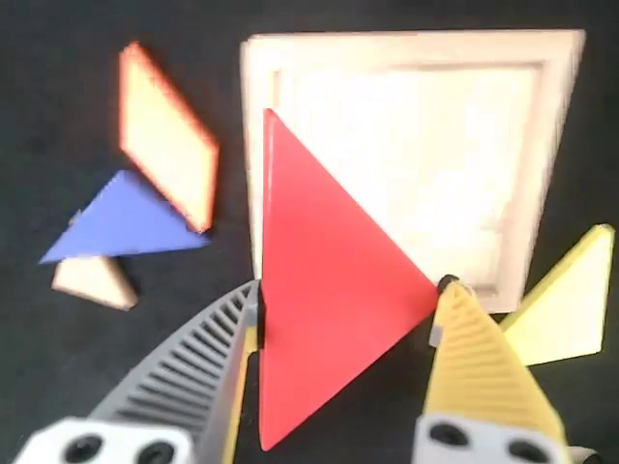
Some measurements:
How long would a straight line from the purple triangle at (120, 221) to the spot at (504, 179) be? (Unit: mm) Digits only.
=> 166
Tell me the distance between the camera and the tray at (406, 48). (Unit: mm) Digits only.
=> 170
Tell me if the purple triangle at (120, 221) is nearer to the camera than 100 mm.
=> no
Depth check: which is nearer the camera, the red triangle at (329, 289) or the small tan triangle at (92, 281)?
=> red triangle
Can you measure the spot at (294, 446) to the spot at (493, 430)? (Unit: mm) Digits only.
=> 200
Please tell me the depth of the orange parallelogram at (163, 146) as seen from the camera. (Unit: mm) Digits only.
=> 179
